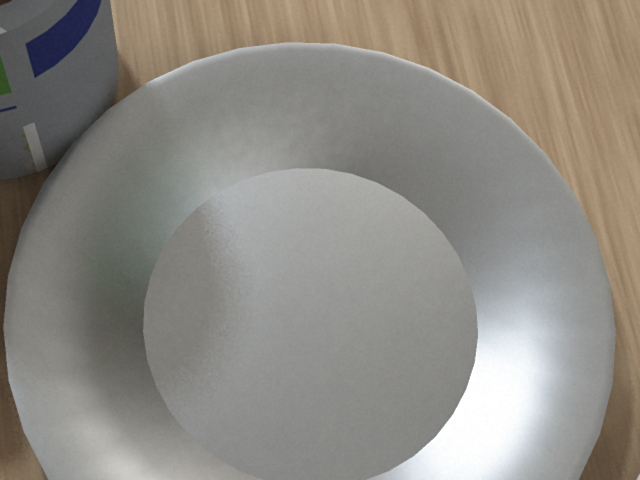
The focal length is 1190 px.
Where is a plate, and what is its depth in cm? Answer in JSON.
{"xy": [308, 284], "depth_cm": 37.8}
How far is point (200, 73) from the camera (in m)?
0.390
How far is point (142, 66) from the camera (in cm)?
40.8
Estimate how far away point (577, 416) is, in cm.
35.6
